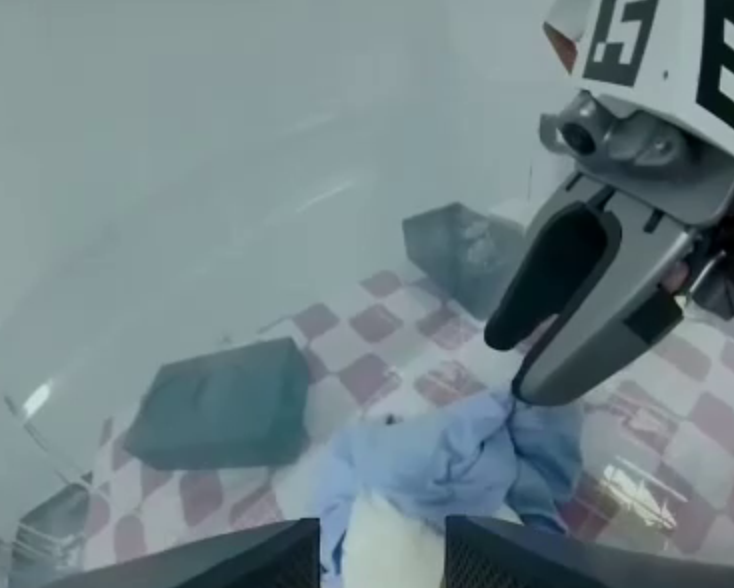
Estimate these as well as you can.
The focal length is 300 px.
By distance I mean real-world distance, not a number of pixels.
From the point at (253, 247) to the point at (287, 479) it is 38 centimetres.
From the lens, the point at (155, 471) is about 33 centimetres away.
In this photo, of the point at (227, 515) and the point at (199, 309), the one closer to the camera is the point at (227, 515).
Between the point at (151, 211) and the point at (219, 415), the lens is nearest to the point at (219, 415).
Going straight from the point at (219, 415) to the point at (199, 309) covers 25 centimetres.
